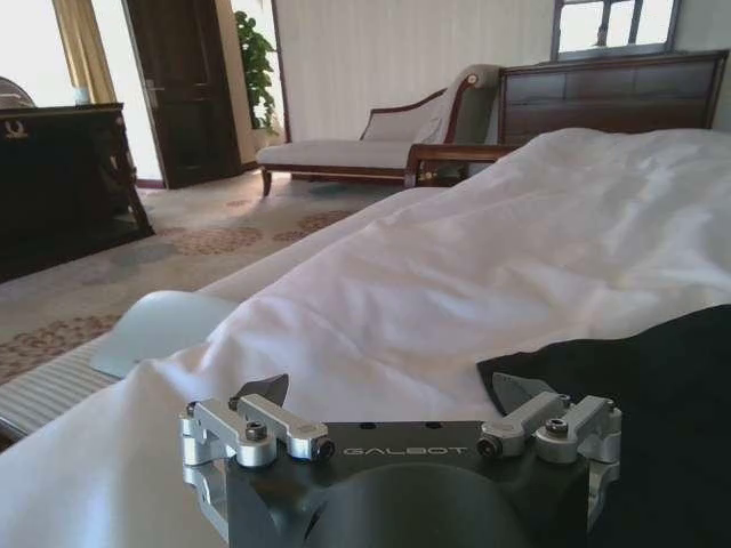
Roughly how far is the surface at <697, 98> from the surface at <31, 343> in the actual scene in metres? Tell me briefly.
About 3.28 m apart.
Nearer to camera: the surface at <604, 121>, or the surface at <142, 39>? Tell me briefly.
I'd say the surface at <604, 121>.
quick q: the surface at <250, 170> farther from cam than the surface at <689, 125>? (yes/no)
Yes
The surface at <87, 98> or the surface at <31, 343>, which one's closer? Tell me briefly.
The surface at <31, 343> is closer to the camera.
